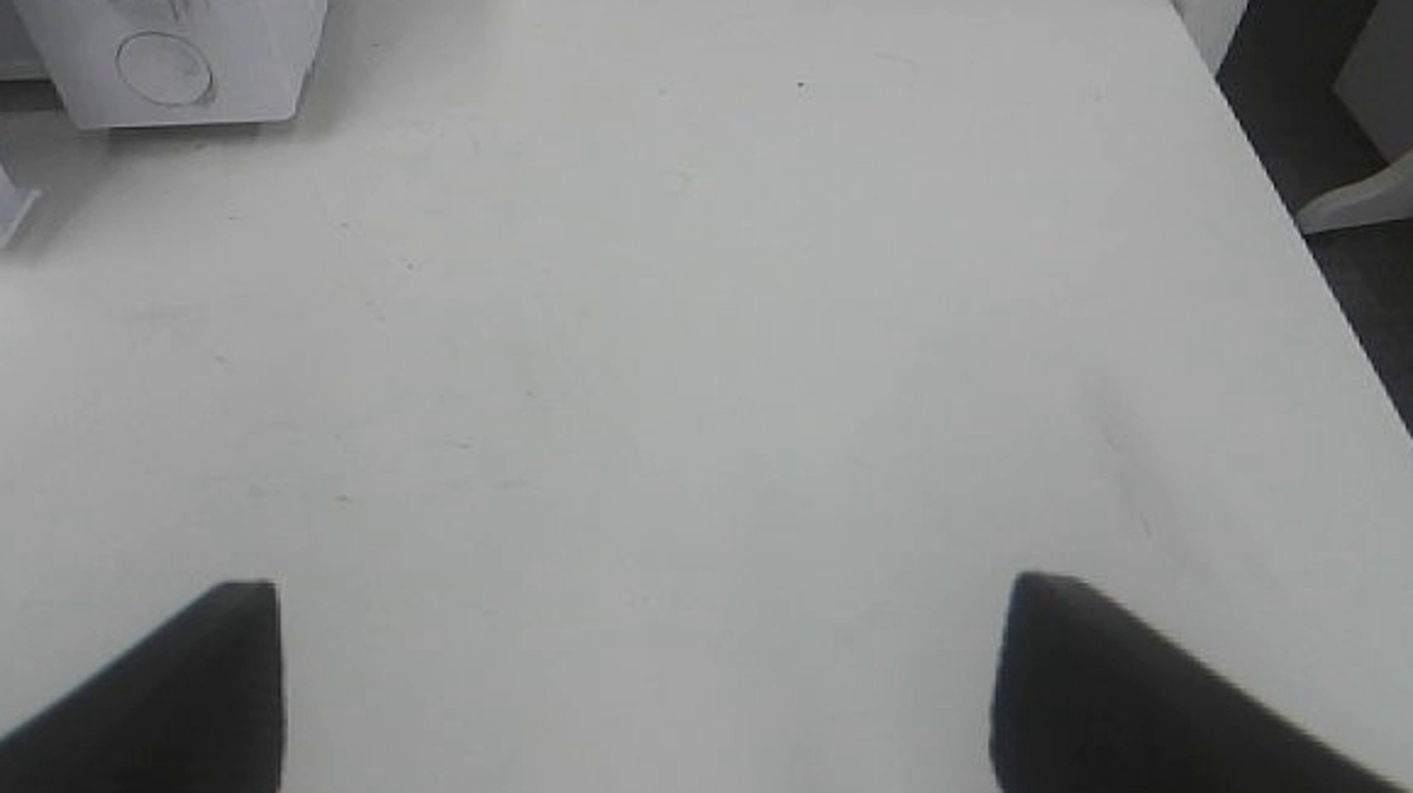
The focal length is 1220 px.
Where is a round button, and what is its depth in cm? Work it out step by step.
Pixel: (164, 67)
Endpoints: (118, 69), (211, 69)
Span in the image = 211 − 118 = 93 px
True span ≈ 3.6 cm
Depth = focal length × true span / span in the image = 1220 × 3.6 / 93 = 47.2 cm
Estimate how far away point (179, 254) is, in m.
0.487
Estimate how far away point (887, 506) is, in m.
0.402
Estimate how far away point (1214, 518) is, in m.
0.398
